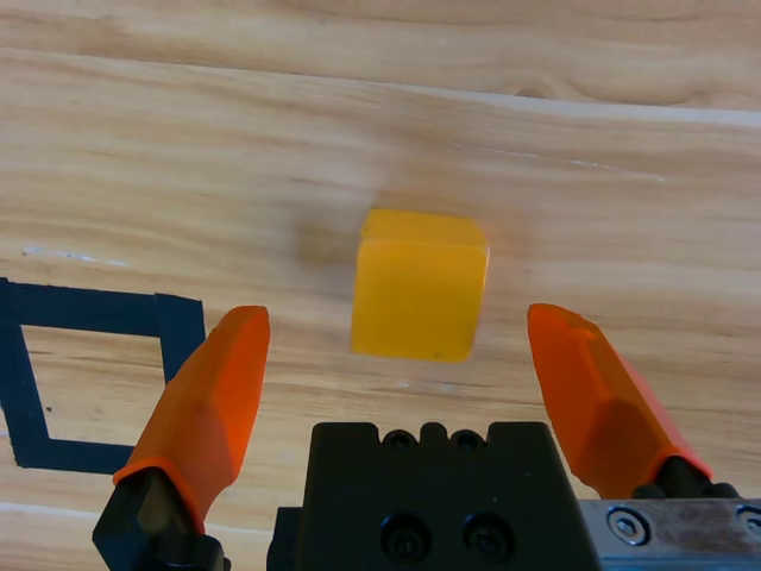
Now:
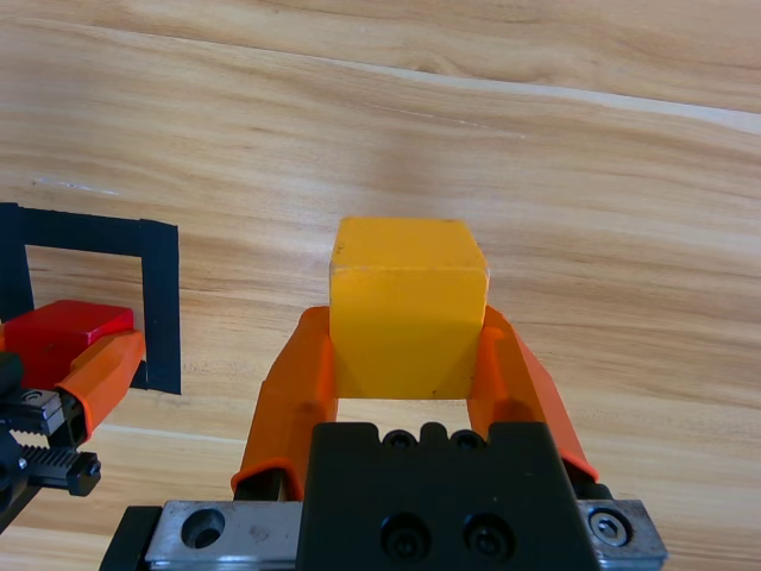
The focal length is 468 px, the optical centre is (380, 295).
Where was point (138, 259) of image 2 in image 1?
[156, 340]
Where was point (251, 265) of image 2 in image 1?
[295, 346]
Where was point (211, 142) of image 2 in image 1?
[239, 198]
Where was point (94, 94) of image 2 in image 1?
[88, 143]
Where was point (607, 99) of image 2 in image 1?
out of view
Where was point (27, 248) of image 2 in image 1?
[24, 328]
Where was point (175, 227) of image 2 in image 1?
[199, 303]
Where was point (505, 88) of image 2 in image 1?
[641, 115]
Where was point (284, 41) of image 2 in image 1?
[334, 62]
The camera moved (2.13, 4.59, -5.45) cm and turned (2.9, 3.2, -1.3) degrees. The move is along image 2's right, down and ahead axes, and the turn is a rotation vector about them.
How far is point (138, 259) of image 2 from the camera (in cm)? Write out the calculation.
Same point in image 1: (156, 340)
Lens distortion: small
Without the rotation = (156, 340) rotated by (-2.9, -3.2, 1.3) degrees = (120, 360)
Shift in y = 360 - 259 = 101 px
Pixels from centre = 360 - 295 = 65 px
Depth = (focal length * move down - pixels from centre * move ahead) / shift = (468 * 4.59 - 65 * (-5.45)) / 101 = (2148.12 - (-354.25)) / 101 = 2502.37 / 101 = 24.8 cm
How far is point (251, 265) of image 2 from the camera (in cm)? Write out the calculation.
Same point in image 1: (295, 346)
Lens distortion: small
Without the rotation = (295, 346) rotated by (-2.9, -3.2, 1.3) degrees = (266, 369)
Shift in y = 369 - 265 = 104 px
Pixels from centre = 369 - 295 = 74 px
Depth = (focal length * move down - pixels from centre * move ahead) / shift = (468 * 4.59 - 74 * (-5.45)) / 104 = (2148.12 - (-403.3)) / 104 = 2551.42 / 104 = 24.5 cm
